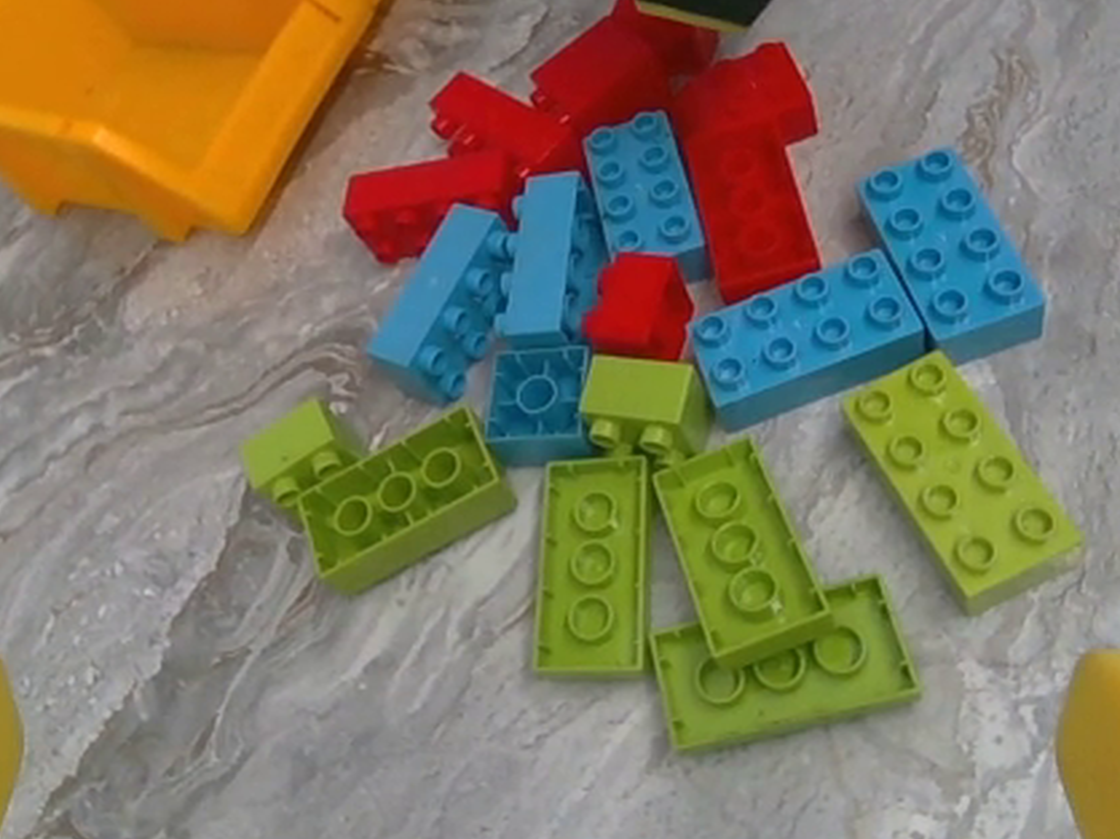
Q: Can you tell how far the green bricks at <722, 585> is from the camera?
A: Looking through the camera, the green bricks at <722, 585> are about 28.5 centimetres away.
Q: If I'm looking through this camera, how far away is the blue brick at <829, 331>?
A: In camera coordinates, the blue brick at <829, 331> has a depth of 30.9 centimetres.
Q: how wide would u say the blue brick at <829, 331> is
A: Edge to edge, the blue brick at <829, 331> spans 3.5 centimetres.
